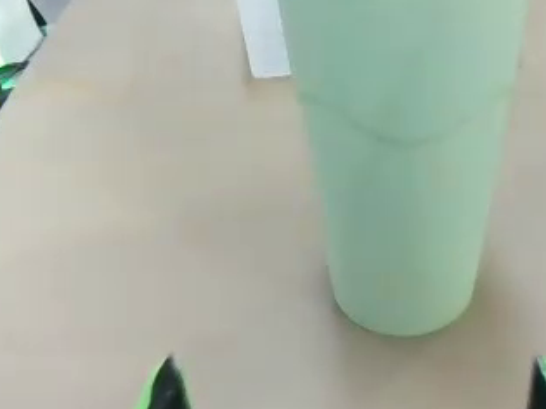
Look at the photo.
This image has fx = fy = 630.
### What is the distance between the camera and the surface at (271,52)? In millimetres, please. Just the number.
445

### Estimate the distance between the camera and the surface at (32,96). In millimetres, please. Just the number.
499

### Next: depth of the surface at (243,250) minus depth of the surface at (361,110). In millimetres, please. Just the number.
130

### checking depth order, the surface at (512,217) or the surface at (444,286) nearer the camera?
surface at (444,286)

### how far away is the surface at (82,272) from the camera in this shot
In millimetres, please. Just the number.
322

### What's the spatial distance between the surface at (32,96) and the surface at (82,272)? In millimetres, please. Just the number.
240

